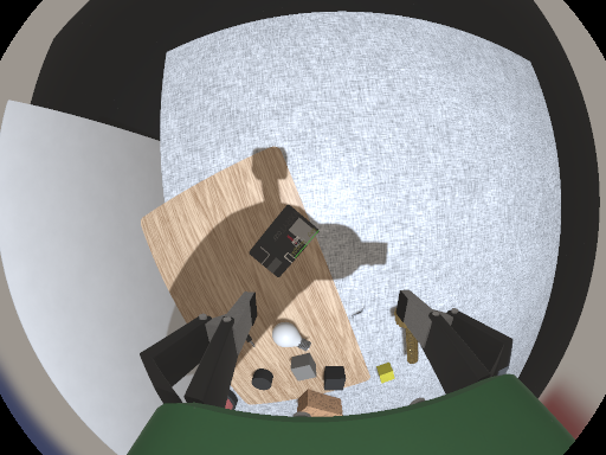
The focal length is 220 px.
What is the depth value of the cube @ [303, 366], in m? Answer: 0.274
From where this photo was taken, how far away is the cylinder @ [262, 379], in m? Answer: 0.289
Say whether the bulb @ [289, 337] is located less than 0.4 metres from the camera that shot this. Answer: Yes
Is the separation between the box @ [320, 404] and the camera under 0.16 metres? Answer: No
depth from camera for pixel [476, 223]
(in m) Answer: 0.265
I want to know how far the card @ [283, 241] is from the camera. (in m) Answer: 0.279
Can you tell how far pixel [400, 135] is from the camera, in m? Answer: 0.255
